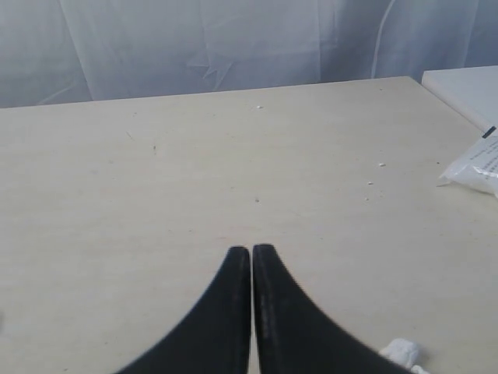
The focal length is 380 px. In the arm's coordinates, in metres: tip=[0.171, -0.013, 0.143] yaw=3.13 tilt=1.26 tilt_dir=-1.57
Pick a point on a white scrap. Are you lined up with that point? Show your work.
White scrap: at (401, 353)
Where the gripper would land if lowered straight down: below the picture
Offset right in the picture ≈ 0.102 m
Offset up in the picture ≈ 0.054 m
Picture right, in the arm's axes = (cos(yaw), sin(yaw)) = (cos(3.13), sin(3.13)) = (-1.000, 0.012)
Picture up, in the arm's axes = (-sin(yaw), cos(yaw)) = (-0.012, -1.000)
Move = offset right × picture right + offset up × picture up = 0.102 × (-1.000, 0.012) + 0.054 × (-0.012, -1.000) = (-0.103, -0.053) m
Goal = tip + move = (0.171, -0.013) + (-0.103, -0.053) = (0.068, -0.066) m
Length of the move = √((-0.103)² + (-0.053)²) = 0.116 m
Lined up (within 0.02 m)? 0.116 ≥ 0.02, so no
